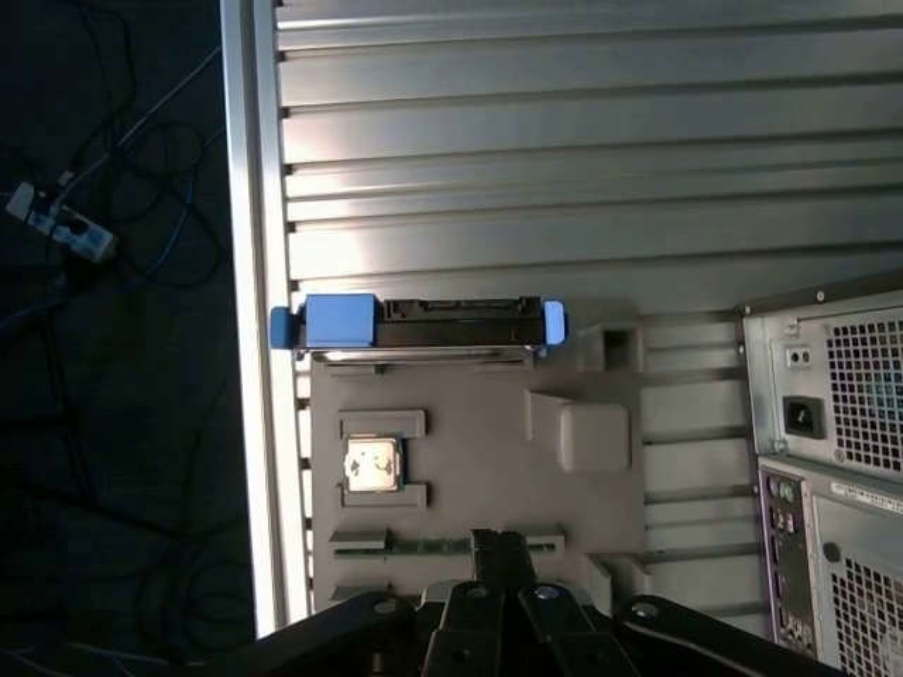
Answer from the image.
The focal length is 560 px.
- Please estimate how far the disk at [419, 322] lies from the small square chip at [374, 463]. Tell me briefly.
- That's roughly 160mm.
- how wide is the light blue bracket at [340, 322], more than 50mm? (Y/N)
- N
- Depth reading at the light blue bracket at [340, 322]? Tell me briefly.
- It's 214mm away.
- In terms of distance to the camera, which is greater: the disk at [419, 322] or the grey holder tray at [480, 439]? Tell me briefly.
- Probably the grey holder tray.
